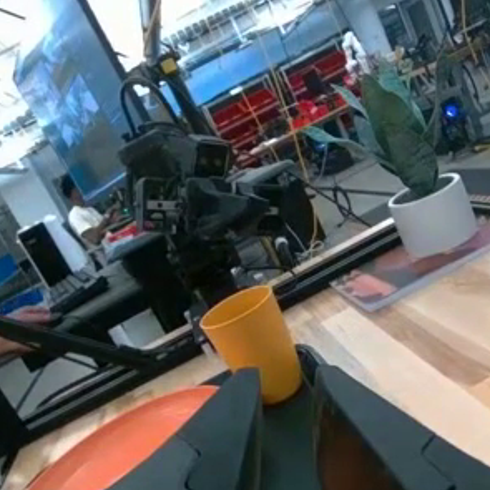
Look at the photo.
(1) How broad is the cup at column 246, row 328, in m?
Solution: 0.068 m.
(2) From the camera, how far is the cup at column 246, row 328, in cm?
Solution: 51.8 cm.
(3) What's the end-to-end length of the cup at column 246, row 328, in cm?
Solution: 12.3 cm.
